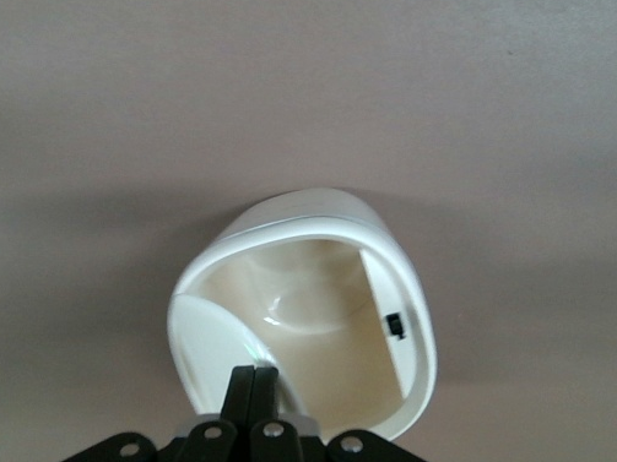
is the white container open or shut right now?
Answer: The white container is open, with its inside visible.
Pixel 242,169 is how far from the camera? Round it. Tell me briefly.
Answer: Somewhere near 0.34 meters.
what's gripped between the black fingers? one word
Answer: Nothing
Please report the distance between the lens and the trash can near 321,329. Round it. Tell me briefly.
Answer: Somewhere near 0.35 meters.
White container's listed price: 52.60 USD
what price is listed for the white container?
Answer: 52.60 USD
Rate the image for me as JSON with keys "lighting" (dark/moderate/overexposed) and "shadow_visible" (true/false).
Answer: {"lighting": "moderate", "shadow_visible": true}
